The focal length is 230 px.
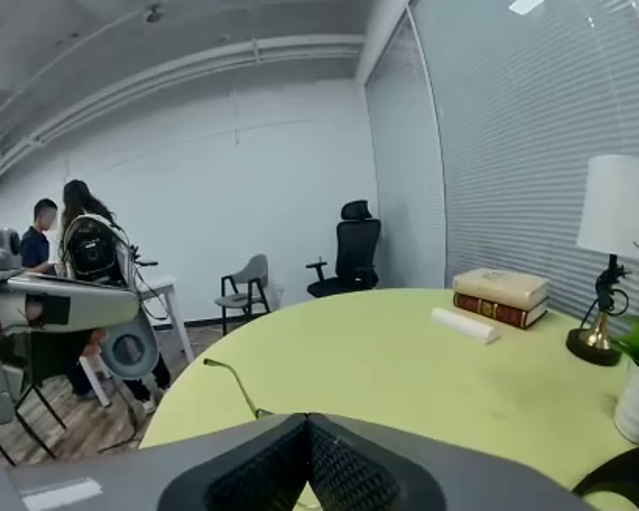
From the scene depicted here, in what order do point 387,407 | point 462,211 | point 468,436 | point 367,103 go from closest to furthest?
point 468,436 < point 387,407 < point 462,211 < point 367,103

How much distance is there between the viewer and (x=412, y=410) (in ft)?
0.90

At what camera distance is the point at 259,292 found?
2.03 metres

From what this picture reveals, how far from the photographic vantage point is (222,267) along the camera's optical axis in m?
2.54

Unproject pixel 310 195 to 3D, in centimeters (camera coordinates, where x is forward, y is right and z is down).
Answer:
(250.4, -8.8, -64.2)

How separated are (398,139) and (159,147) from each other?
2512mm

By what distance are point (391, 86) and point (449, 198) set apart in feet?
3.64

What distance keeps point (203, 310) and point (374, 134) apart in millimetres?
2690

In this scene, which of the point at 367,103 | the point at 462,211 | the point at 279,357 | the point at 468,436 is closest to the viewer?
the point at 468,436

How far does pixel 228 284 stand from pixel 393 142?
2085mm

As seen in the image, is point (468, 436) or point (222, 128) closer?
point (468, 436)

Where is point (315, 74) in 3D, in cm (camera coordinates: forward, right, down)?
(238.9, -2.5, -206.5)

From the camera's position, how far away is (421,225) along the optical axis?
156.4cm

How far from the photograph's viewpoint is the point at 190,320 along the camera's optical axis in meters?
2.56

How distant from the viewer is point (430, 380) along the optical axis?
1.094ft

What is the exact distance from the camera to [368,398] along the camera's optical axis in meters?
0.31

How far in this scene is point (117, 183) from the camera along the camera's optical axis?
2286 mm

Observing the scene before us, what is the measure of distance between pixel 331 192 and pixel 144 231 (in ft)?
7.24

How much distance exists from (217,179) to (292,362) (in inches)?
97.90

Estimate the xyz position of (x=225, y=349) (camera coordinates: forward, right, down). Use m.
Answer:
(0.519, -0.233, 0.228)

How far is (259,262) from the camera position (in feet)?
7.22

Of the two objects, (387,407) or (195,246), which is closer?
(387,407)
